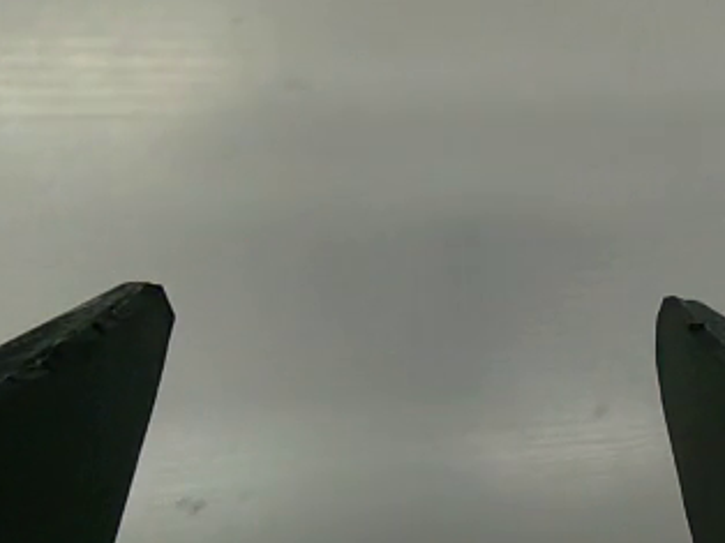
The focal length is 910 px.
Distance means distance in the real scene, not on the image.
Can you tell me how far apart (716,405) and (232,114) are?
0.24 meters

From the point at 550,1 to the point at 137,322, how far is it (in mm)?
248

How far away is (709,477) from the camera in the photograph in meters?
0.12

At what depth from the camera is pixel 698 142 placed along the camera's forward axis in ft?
1.16

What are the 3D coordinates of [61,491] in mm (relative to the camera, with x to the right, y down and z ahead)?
(-37, 27, 117)

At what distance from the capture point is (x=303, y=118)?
1.087ft

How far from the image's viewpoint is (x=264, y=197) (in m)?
0.33

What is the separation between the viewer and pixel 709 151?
0.36 metres

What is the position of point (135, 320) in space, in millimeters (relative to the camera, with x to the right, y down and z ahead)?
(-34, 7, 143)

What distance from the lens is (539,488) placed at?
36.9 centimetres

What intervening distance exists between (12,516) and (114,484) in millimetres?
30

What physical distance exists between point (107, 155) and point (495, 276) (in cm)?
15.0

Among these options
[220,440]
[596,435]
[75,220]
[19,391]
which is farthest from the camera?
[596,435]

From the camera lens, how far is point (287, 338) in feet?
1.13

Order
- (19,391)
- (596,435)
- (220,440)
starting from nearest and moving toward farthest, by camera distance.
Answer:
1. (19,391)
2. (220,440)
3. (596,435)

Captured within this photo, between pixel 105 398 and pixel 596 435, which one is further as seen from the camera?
pixel 596 435

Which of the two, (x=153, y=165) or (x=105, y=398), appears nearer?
(x=105, y=398)

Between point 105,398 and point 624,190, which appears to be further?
point 624,190

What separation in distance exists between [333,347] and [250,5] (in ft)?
0.42

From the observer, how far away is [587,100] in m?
0.34

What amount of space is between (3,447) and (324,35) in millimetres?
250

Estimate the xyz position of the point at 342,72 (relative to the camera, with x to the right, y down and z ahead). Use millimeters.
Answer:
(-7, -73, 331)

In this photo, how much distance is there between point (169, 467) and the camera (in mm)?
346
